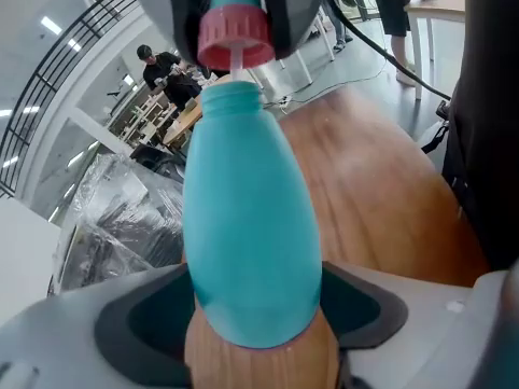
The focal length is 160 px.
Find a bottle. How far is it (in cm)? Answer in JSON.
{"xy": [252, 248], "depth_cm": 5.7}
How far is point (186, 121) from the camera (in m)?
1.313
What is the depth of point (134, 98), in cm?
273.9
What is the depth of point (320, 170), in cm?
31.1
